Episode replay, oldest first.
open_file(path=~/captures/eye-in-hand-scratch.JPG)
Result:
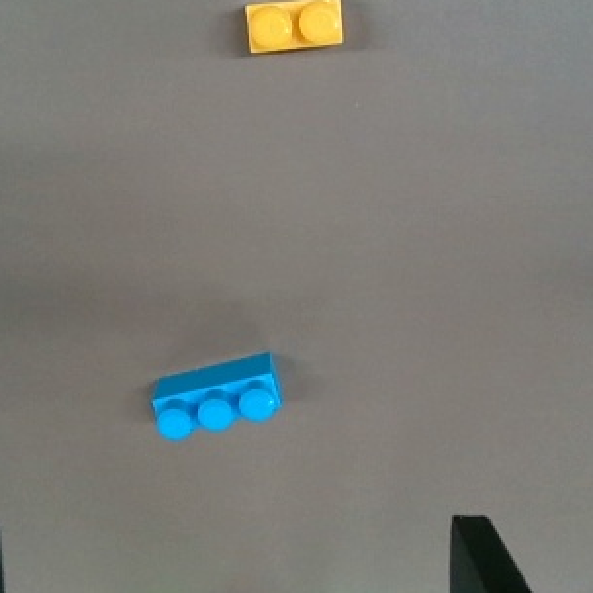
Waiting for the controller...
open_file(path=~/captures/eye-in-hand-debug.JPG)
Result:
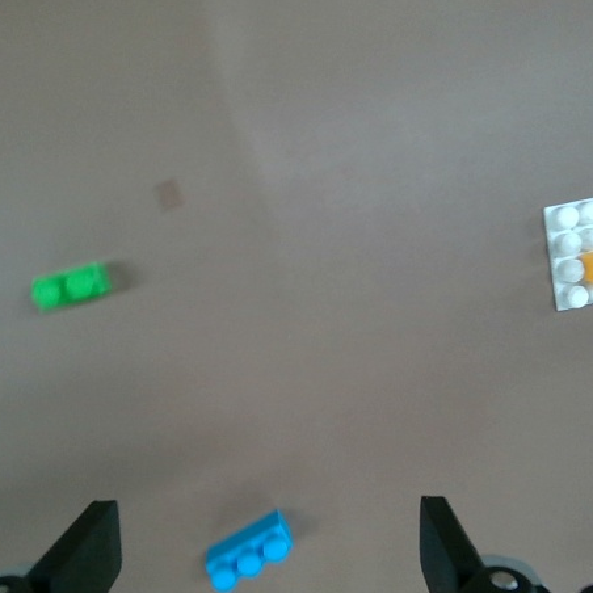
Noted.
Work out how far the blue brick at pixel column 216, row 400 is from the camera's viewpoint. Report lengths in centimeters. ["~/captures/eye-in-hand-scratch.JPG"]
roughly 57 cm
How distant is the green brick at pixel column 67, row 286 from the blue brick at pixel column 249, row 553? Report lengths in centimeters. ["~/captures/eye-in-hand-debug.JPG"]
roughly 34 cm
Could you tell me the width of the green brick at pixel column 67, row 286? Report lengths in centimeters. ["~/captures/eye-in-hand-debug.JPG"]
roughly 3 cm
